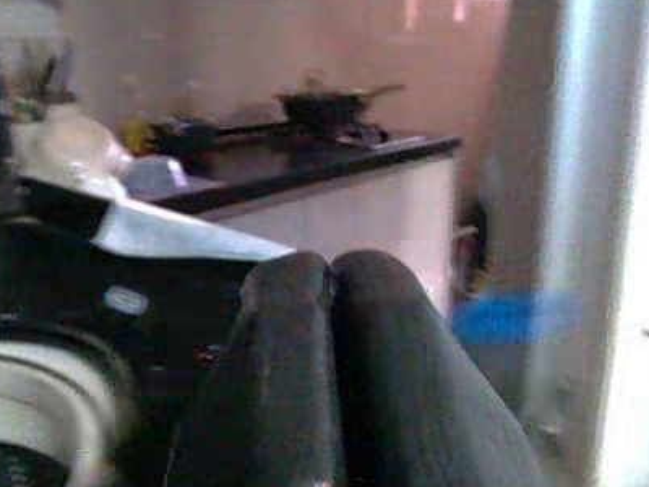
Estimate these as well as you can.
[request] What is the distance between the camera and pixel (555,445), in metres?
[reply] 0.387 m.
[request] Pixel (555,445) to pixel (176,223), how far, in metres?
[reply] 0.260 m.
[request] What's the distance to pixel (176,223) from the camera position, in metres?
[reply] 0.411 m.
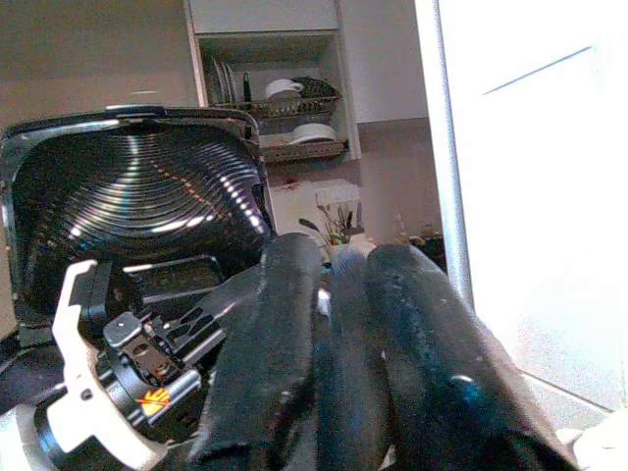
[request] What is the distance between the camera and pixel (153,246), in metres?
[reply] 0.672 m.
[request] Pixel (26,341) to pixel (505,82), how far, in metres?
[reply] 0.750 m.
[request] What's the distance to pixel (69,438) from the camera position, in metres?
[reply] 0.159 m.
